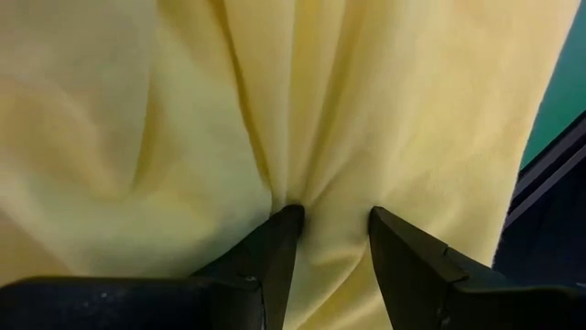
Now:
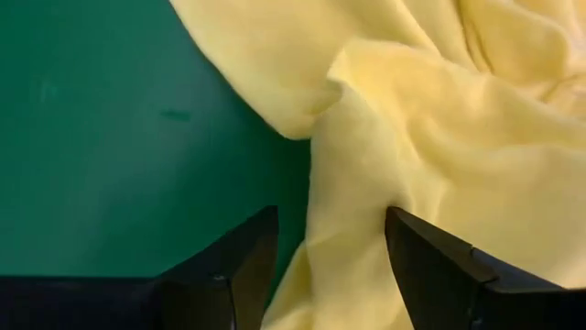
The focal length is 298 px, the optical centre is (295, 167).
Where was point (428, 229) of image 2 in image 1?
on the gripper
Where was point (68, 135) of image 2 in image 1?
out of view
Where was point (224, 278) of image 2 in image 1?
on the gripper
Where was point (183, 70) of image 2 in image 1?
out of view
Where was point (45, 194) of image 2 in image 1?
out of view
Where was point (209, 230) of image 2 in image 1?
out of view
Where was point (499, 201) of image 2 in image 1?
out of view
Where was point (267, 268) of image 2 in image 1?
on the gripper
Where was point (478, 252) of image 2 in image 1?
on the gripper
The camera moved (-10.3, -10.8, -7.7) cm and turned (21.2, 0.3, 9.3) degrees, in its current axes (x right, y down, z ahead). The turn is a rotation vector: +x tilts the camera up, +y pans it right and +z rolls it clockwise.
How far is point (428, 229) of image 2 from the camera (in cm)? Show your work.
In image 1: it moves with the camera, so can't triangulate
Depth by eye ≈ 8.3 cm
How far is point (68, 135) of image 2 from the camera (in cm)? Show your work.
In image 1: out of view, so can't triangulate
Depth by eye ≈ 10.5 cm
